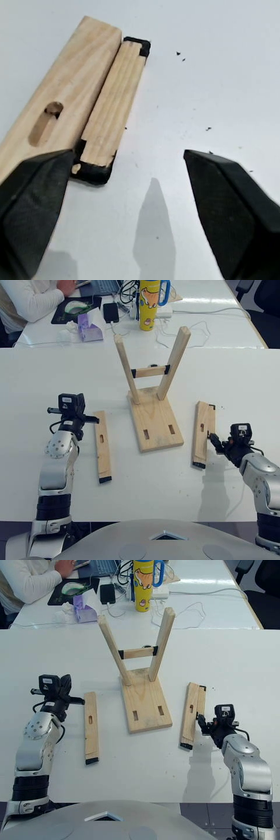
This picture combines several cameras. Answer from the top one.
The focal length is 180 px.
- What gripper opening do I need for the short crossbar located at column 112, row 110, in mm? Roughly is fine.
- ~25 mm.
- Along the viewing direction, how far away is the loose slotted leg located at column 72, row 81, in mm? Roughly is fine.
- ~123 mm.
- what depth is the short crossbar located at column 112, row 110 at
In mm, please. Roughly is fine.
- ~124 mm.
